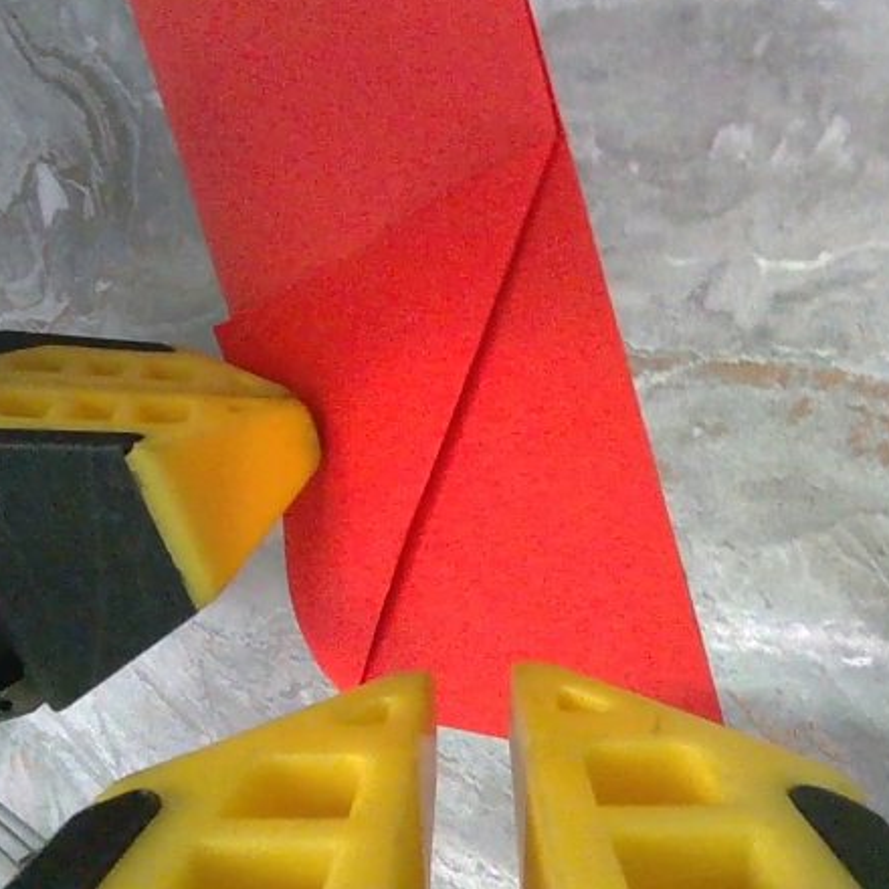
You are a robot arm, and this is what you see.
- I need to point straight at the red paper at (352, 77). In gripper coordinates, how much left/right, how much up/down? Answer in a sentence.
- Move the gripper 20 millimetres to the left and 65 millimetres up.
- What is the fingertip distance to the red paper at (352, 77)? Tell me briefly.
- About 103 millimetres from the red paper at (352, 77).
